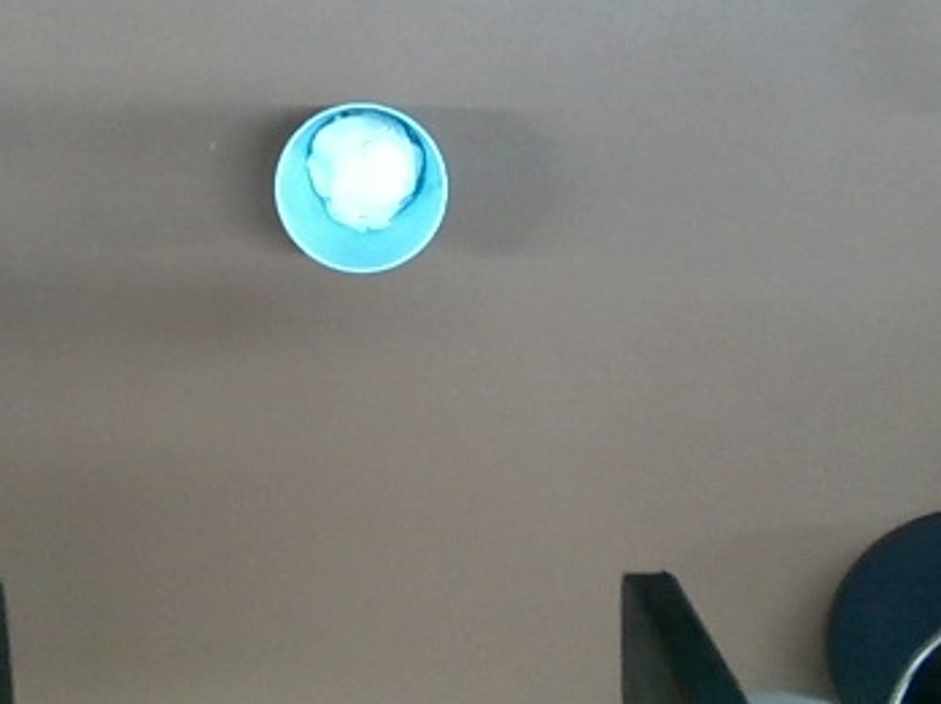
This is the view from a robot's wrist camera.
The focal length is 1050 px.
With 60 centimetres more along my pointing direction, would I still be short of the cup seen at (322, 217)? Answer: Nope
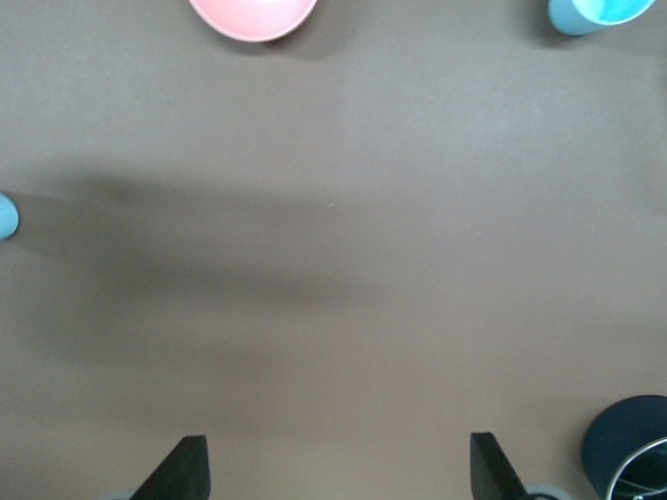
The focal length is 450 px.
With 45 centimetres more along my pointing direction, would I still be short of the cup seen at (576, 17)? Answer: Nope
